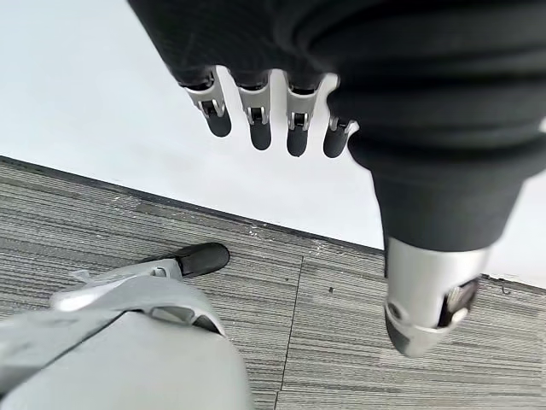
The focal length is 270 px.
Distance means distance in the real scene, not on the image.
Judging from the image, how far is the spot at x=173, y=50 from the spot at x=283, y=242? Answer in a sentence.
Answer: distance from the spot at x=173, y=50 to the spot at x=283, y=242 is roughly 59.0 centimeters
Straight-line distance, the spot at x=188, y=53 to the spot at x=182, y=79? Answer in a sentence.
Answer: distance from the spot at x=188, y=53 to the spot at x=182, y=79 is roughly 3.6 centimeters
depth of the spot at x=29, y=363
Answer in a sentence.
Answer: From where the picture was taken, the spot at x=29, y=363 is about 14.3 centimeters away.
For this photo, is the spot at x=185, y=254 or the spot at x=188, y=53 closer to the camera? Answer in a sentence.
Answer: In this photo, of the spot at x=185, y=254 and the spot at x=188, y=53, the one closer to the camera is the spot at x=188, y=53.
